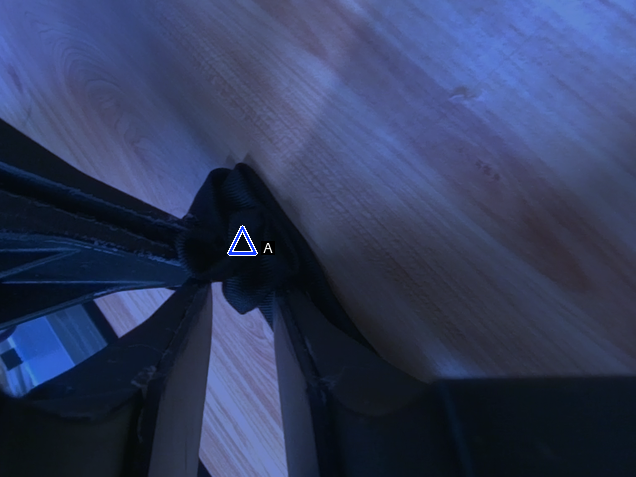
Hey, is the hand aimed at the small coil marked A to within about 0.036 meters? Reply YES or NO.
YES
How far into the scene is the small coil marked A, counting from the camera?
0.141 meters
